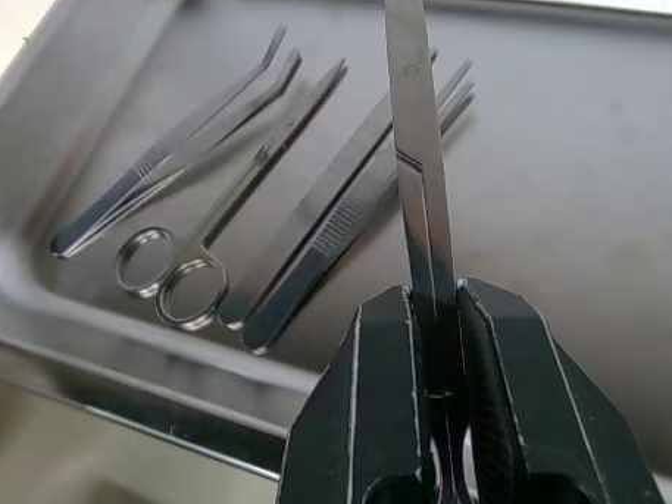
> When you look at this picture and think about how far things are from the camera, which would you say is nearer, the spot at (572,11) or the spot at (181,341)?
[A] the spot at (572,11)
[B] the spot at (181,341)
[B]
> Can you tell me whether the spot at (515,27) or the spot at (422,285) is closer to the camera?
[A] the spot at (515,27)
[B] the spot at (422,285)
[B]
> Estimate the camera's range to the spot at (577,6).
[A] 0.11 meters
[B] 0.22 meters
[B]
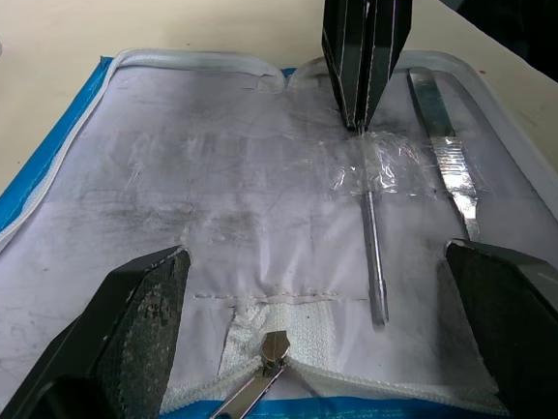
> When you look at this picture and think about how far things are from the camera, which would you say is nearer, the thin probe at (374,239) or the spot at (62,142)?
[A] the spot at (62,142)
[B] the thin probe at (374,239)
[B]
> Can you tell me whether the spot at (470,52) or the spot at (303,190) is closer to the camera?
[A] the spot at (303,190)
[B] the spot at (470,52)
[A]
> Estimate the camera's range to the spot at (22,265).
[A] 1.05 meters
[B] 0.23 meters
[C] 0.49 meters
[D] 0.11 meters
[D]
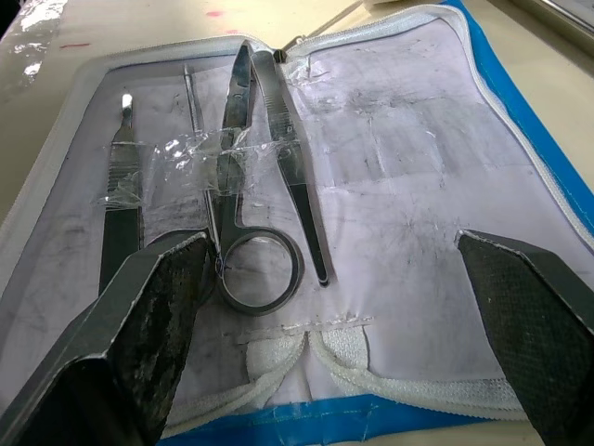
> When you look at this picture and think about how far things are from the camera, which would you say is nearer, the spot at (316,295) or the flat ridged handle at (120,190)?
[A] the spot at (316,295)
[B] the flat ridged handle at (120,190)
[A]
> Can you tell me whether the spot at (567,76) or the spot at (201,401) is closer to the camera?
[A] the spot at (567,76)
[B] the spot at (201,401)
[B]
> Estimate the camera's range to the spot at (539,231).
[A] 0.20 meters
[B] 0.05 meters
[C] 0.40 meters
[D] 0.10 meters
[D]
